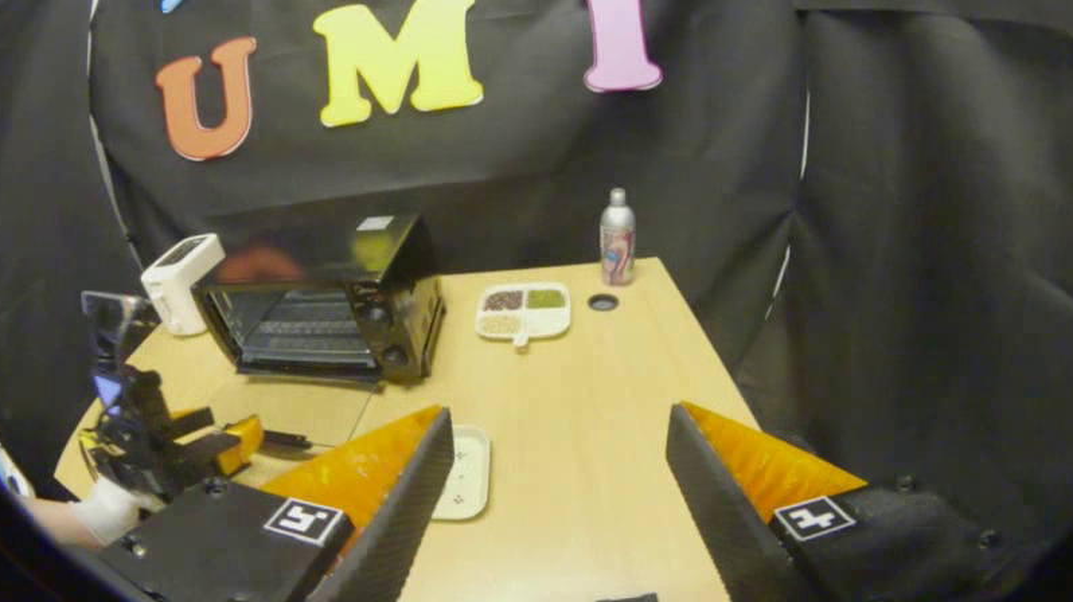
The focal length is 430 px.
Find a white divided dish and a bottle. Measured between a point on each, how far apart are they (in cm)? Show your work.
White divided dish: pixel (517, 321), depth ≈ 67.8 cm
Bottle: pixel (619, 218), depth ≈ 73.7 cm
Gap across the image ≈ 25.7 cm
Depth gap = 73.7 - 67.8 = 5.9 cm
Distance = √(gap across the image² + depth gap²) = √(25.7² + 5.9²) = 26.4 cm
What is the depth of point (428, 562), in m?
0.293
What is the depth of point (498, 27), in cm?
76.6
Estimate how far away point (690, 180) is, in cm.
91.6
